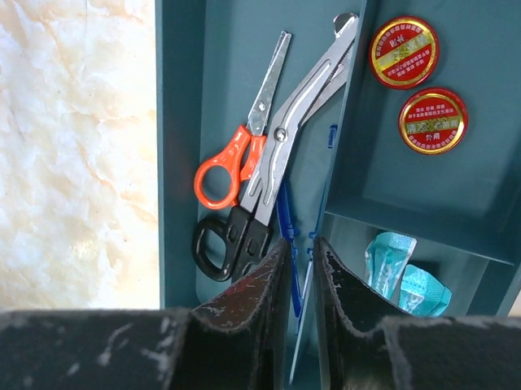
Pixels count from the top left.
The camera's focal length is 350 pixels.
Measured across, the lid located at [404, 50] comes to 1.0 inches.
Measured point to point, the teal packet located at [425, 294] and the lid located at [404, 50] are 4.1 inches apart.
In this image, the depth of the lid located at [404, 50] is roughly 5.1 inches.
